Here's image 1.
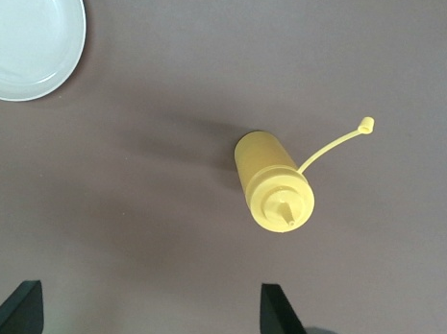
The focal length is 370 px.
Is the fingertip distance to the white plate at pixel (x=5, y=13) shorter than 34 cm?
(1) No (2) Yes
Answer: 1
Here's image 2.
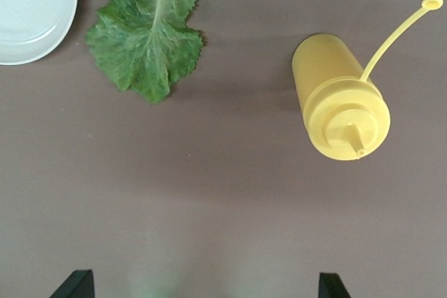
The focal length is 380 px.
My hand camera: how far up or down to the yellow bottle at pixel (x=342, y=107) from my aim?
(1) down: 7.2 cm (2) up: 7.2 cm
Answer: 2
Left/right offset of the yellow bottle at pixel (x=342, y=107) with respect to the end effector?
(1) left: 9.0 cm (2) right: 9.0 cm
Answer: 2
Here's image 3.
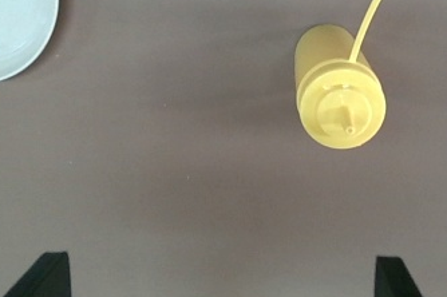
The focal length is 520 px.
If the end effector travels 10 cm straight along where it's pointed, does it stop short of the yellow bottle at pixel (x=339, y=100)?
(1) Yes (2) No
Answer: 1
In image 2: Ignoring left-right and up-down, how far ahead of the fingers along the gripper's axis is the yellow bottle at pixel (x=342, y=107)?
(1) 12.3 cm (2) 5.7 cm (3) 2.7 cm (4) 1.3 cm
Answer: 1
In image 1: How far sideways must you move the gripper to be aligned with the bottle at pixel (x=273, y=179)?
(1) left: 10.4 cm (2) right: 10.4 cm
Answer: 2
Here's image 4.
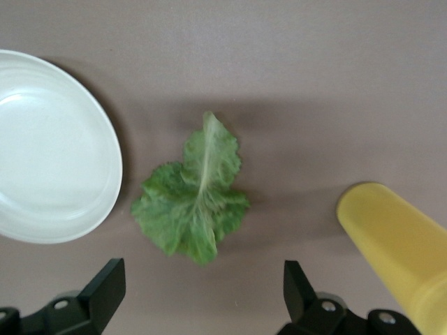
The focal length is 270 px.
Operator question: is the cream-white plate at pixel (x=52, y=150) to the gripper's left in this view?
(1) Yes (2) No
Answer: 1
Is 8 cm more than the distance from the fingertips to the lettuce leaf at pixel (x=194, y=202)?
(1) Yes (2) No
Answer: 2
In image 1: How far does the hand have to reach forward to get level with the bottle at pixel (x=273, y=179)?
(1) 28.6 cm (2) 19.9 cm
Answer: 2
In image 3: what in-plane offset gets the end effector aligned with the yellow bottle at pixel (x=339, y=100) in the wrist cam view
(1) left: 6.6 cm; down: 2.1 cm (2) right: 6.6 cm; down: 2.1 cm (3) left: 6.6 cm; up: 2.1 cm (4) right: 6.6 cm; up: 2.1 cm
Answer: 4
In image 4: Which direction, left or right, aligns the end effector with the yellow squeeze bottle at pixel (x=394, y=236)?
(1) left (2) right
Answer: 2
